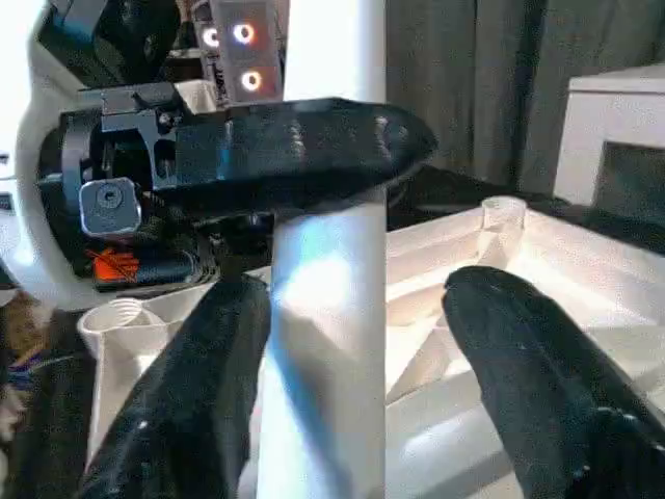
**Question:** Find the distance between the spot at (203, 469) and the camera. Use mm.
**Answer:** Roughly 63 mm

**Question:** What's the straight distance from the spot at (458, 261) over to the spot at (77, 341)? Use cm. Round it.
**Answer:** Roughly 41 cm

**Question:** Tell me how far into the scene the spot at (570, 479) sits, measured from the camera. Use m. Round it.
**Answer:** Roughly 0.07 m

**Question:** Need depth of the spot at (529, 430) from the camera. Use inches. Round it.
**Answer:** Roughly 3 in

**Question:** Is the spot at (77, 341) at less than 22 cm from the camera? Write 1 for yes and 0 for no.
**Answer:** 0

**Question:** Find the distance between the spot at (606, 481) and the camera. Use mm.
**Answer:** Roughly 61 mm

